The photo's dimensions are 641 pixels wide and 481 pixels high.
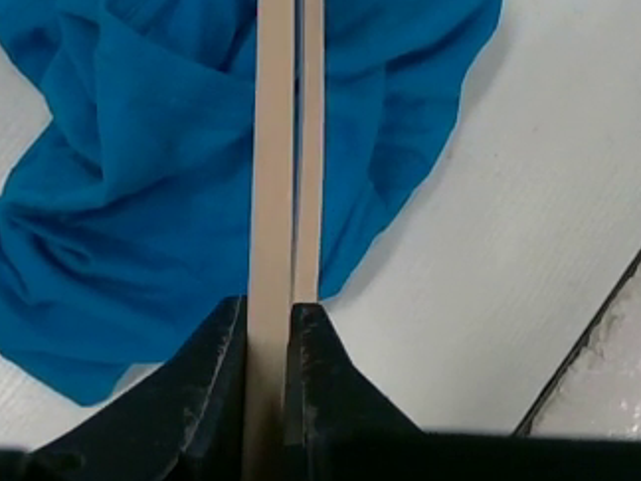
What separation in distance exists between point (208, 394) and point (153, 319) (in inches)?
9.79

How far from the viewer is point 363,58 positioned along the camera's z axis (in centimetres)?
33.1

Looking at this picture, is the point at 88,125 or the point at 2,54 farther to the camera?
the point at 2,54

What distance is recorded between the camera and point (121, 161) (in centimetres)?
30.0

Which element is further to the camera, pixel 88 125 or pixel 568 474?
pixel 88 125

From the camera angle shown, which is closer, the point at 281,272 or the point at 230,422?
the point at 230,422

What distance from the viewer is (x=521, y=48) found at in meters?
0.411

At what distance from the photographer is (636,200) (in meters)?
0.405

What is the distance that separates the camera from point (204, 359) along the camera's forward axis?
0.111 meters

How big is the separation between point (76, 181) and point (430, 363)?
0.189 meters

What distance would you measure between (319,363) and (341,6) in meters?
0.272

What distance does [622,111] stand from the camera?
0.411 m

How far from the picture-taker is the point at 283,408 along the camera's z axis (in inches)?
4.47

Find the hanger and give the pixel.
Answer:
[279,139]

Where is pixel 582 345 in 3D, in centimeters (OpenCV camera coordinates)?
(13.2, 5.3, 39.6)

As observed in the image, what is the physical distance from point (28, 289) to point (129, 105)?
9.9 cm

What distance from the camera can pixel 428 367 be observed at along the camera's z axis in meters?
0.384

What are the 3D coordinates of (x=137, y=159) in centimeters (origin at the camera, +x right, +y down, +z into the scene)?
(-7.2, -3.2, 30.1)
